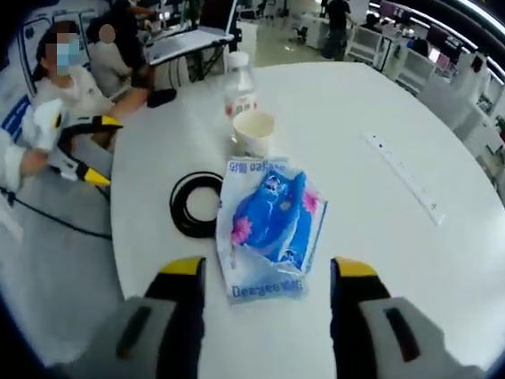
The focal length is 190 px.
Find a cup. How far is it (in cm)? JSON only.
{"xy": [254, 125], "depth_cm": 28.5}
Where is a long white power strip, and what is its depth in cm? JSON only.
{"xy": [424, 197], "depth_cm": 30.5}
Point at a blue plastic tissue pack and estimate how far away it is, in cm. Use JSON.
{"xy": [272, 208], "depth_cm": 25.7}
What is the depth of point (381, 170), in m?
0.345
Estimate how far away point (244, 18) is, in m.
3.864
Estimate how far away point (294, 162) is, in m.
0.346
